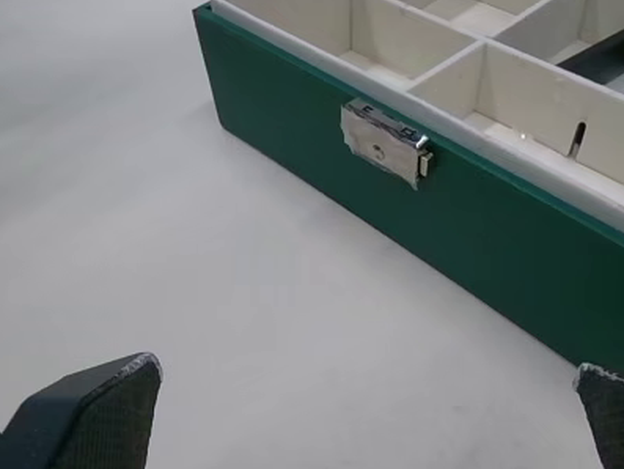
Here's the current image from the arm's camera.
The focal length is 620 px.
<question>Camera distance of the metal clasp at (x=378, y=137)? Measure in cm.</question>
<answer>20.0 cm</answer>
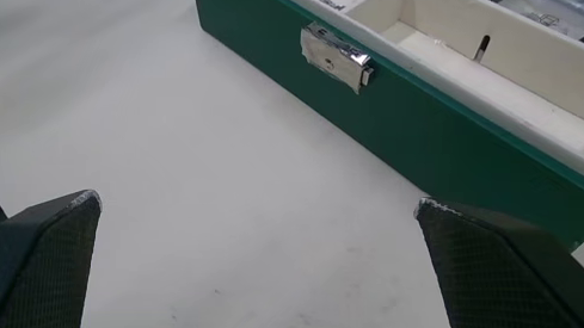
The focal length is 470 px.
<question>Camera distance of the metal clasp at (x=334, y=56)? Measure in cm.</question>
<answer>19.7 cm</answer>
